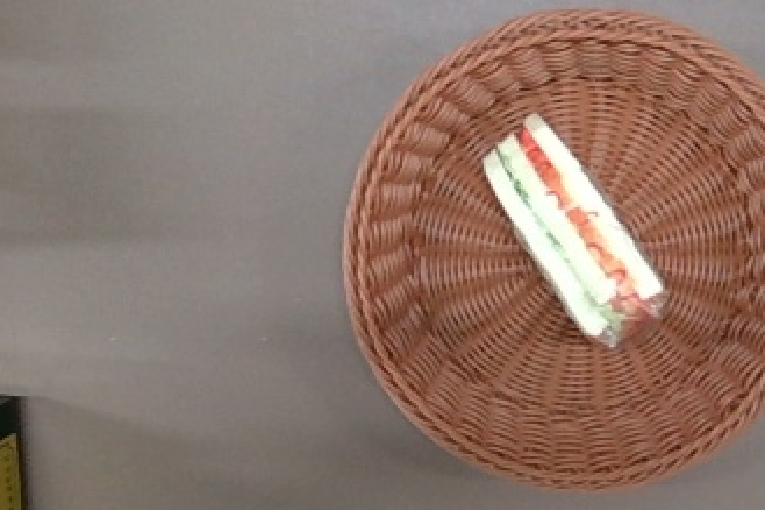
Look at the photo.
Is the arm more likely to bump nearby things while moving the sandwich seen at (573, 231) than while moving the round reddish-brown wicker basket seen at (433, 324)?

no

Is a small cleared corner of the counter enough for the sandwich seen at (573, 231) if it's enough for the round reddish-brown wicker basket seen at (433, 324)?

yes

